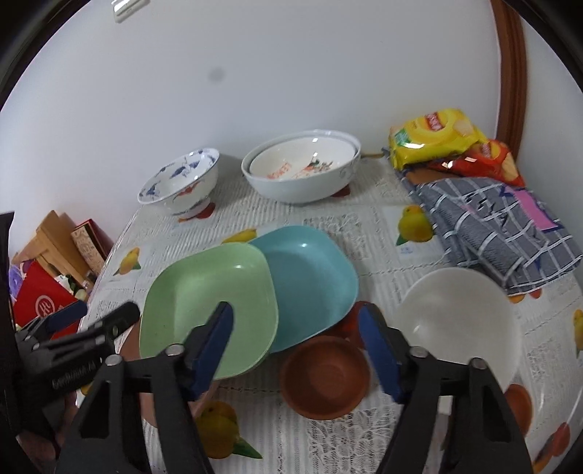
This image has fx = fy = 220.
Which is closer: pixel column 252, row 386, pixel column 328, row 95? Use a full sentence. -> Between pixel column 328, row 95 and pixel column 252, row 386, the nearer to the camera turns out to be pixel column 252, row 386.
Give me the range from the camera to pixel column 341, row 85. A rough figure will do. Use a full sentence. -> From the lens, pixel column 341, row 85 is about 34 cm away.
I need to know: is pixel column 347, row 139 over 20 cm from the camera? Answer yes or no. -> yes
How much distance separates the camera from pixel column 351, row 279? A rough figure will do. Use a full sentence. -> In camera coordinates, pixel column 351, row 279 has a depth of 21 cm.
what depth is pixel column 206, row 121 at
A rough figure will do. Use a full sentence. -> In this image, the depth of pixel column 206, row 121 is roughly 38 cm.
